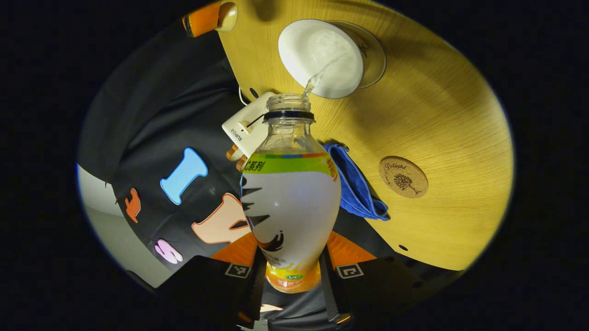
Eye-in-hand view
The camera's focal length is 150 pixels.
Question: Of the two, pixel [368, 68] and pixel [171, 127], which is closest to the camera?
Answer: pixel [368, 68]

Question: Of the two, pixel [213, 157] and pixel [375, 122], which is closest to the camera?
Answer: pixel [375, 122]

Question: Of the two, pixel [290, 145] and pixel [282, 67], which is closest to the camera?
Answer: pixel [290, 145]

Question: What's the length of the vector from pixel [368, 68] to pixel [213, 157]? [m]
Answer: 0.612

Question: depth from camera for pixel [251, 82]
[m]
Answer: 0.398

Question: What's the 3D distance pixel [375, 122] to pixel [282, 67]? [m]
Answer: 0.215

